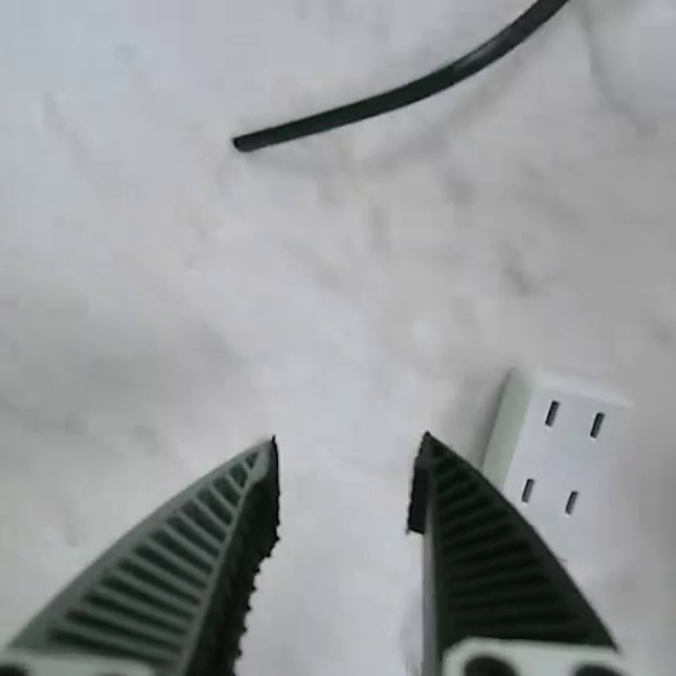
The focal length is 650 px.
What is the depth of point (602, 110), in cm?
15.1
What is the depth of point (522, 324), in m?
0.169
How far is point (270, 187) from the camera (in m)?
0.160
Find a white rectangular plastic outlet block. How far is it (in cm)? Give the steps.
Pixel: (559, 427)
Opposite edges: (490, 442), (605, 480)
Span in the image = √((605 − 490)² + (480 − 442)²) = 121 px
Actual span ≈ 3.5 cm
Depth = focal length × actual span ÷ span in the image = 650 × 3.5 ÷ 121 = 18.8 cm
